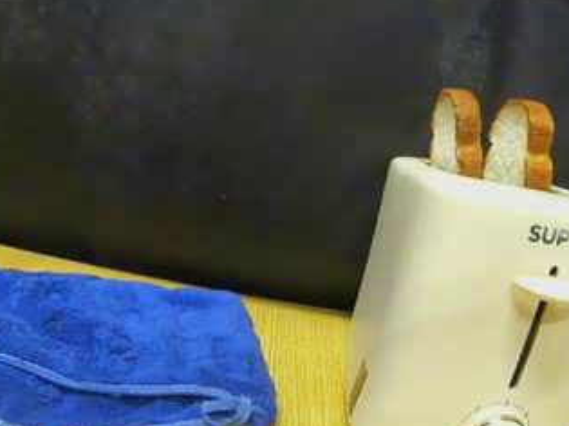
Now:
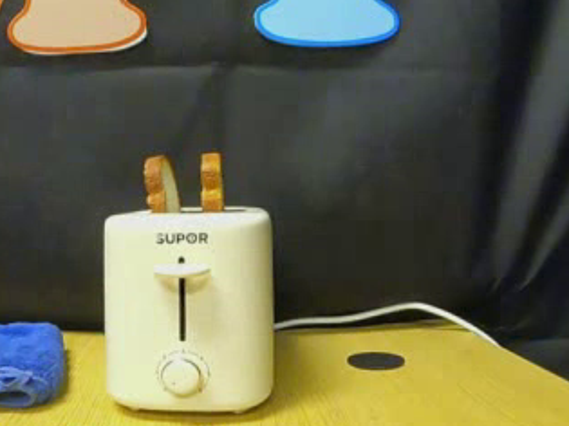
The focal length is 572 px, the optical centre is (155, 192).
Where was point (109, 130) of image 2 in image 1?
[358, 37]
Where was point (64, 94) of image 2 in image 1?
out of view
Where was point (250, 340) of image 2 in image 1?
out of view
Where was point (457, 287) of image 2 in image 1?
out of view
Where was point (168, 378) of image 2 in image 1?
out of view
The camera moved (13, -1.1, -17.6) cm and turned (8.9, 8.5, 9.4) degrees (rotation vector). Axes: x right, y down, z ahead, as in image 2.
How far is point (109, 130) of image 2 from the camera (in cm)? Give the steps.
In image 1: (358, 37)
Lens distortion: too large to triangulate
Estimated depth ≈ 63.5 cm
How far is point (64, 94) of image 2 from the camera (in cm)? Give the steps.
In image 1: out of view, so can't triangulate
Estimated depth ≈ 62.9 cm
